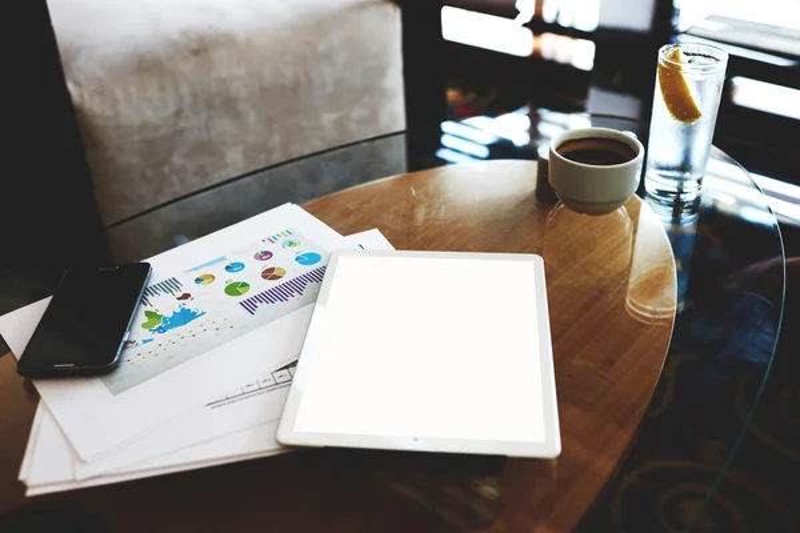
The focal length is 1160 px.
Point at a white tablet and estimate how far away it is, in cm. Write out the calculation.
Position in the image: (427, 357)
Opposite edges: (299, 363), (550, 352)
Size in the image = sqrt((550 - 299)**2 + (363 - 352)**2) = 251 px
Actual size ~ 18.5 cm
Depth = focal length * actual size / size in the image = 1160 * 18.5 / 251 = 85.5 cm
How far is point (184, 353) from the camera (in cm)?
87.5
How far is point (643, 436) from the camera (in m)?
0.83
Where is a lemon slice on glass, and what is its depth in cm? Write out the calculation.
Position in the image: (678, 91)
Opposite edges: (667, 56), (688, 123)
Size in the image = sqrt((688 - 667)**2 + (123 - 56)**2) = 70 px
Actual size ~ 6.1 cm
Depth = focal length * actual size / size in the image = 1160 * 6.1 / 70 = 101.1 cm
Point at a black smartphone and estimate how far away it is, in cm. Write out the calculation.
Position in the image: (86, 321)
Opposite edges: (34, 377), (140, 263)
Size in the image = sqrt((140 - 34)**2 + (377 - 263)**2) = 156 px
Actual size ~ 12.1 cm
Depth = focal length * actual size / size in the image = 1160 * 12.1 / 156 = 90.0 cm
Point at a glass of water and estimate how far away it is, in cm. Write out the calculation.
Position in the image: (683, 119)
Opposite edges: (670, 200), (696, 44)
Size in the image = sqrt((696 - 670)**2 + (200 - 44)**2) = 158 px
Actual size ~ 14.2 cm
Depth = focal length * actual size / size in the image = 1160 * 14.2 / 158 = 104.3 cm
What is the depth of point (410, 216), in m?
1.06
